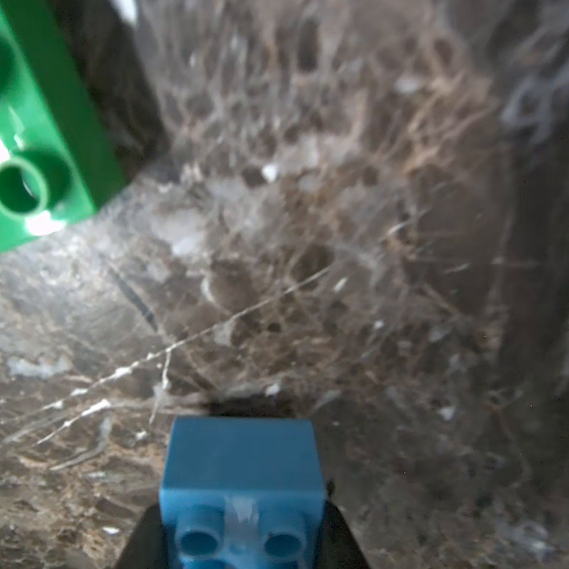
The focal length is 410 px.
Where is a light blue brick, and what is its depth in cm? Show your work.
Pixel: (241, 482)
Endpoints: (161, 511), (322, 512)
Span in the image = √((322 − 161)² + (512 − 511)²) = 161 px
Physical span ≈ 3.2 cm
Depth = focal length × physical span ÷ span in the image = 410 × 3.2 ÷ 161 = 8.1 cm
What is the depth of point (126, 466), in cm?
11.6
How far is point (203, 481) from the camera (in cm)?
8.3
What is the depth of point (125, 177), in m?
0.082
